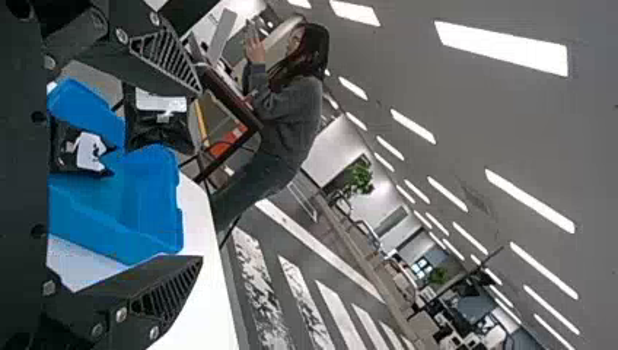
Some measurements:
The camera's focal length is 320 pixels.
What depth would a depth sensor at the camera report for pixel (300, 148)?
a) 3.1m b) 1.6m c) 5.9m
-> b)
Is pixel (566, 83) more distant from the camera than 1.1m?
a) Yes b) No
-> a)
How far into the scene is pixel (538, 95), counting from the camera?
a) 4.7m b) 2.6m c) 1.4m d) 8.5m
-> b)
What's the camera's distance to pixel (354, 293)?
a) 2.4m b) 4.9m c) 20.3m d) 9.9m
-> b)
